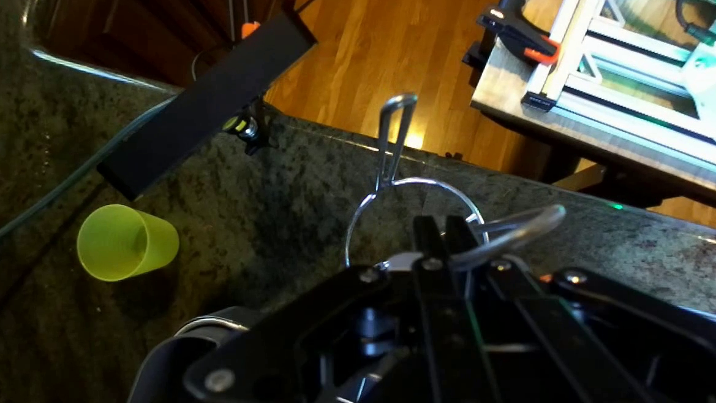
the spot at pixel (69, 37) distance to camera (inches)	26.3
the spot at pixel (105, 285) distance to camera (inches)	21.0
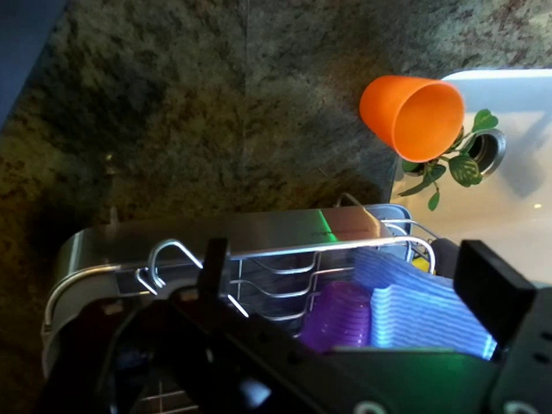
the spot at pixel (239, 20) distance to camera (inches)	14.8
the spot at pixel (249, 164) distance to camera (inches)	17.4
